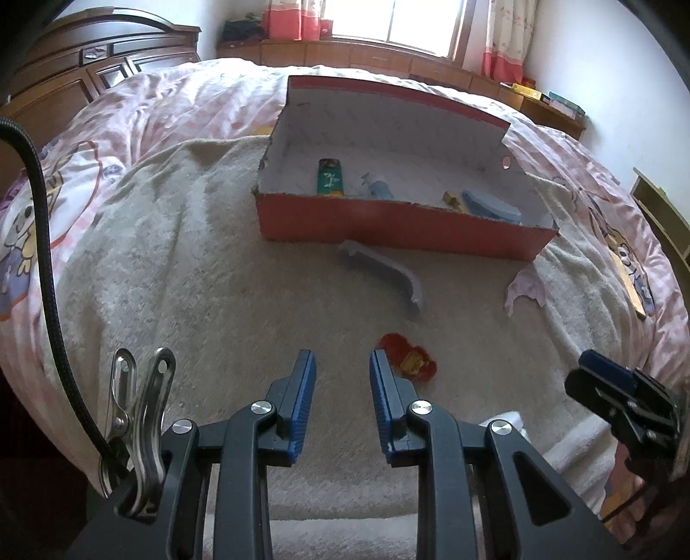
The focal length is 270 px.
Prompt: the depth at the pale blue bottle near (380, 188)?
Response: It's roughly 22 centimeters from the lens.

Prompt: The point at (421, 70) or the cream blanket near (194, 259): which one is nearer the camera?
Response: That's the cream blanket near (194, 259).

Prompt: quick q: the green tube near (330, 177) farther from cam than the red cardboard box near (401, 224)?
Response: yep

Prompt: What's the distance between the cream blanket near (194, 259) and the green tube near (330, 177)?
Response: 14 centimeters

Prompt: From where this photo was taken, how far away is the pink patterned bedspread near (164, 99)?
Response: I'd say 39 centimeters.

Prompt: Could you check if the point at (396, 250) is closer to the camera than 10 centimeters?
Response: nope

